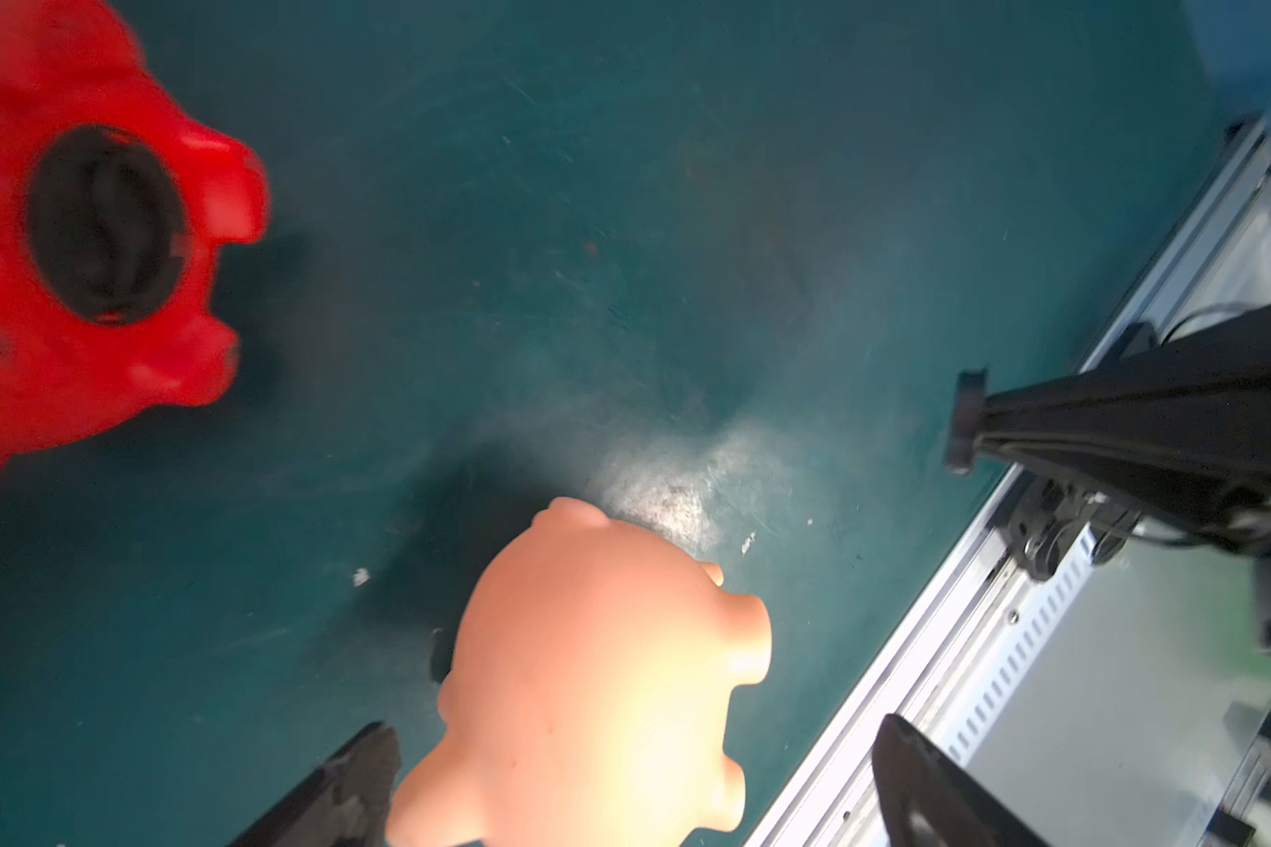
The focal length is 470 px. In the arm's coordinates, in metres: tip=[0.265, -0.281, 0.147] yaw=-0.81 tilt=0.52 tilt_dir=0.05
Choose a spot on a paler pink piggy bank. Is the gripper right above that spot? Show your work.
Paler pink piggy bank: pixel (608, 645)
Spot straight below the gripper: (578, 608)
Offset right in the picture: about 0.007 m
Offset up in the picture: about -0.009 m
Picture right, in the arm's axes = (cos(yaw), sin(yaw)) = (cos(-0.81), sin(-0.81)) = (0.689, -0.724)
Picture up, in the arm's axes = (-sin(yaw), cos(yaw)) = (0.724, 0.689)
Move = offset right * picture right + offset up * picture up = 0.007 * (0.689, -0.724) + (-0.009) * (0.724, 0.689) = (-0.002, -0.011) m
New position = tip + move = (0.265, -0.281) + (-0.002, -0.011) = (0.263, -0.292) m
Length of the move = sqrt((-0.002)^2 + (-0.011)^2) = 0.011 m
Lined up (within 0.02 m)? 0.011 < 0.02, so yes
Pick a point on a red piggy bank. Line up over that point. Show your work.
Red piggy bank: pixel (109, 195)
Spot straight below the gripper: (578, 608)
Offset right in the picture: about -0.107 m
Offset up in the picture: about 0.103 m
Picture right, in the arm's axes = (cos(yaw), sin(yaw)) = (cos(-0.81), sin(-0.81)) = (0.689, -0.724)
Picture up, in the arm's axes = (-sin(yaw), cos(yaw)) = (0.724, 0.689)
Move = offset right * picture right + offset up * picture up = -0.107 * (0.689, -0.724) + 0.103 * (0.724, 0.689) = (0.001, 0.148) m
New position = tip + move = (0.265, -0.281) + (0.001, 0.148) = (0.266, -0.133) m
Length of the move = sqrt(0.001^2 + 0.148^2) = 0.148 m
Lined up to begin with (within 0.02 m)? 0.148 >= 0.02, so no
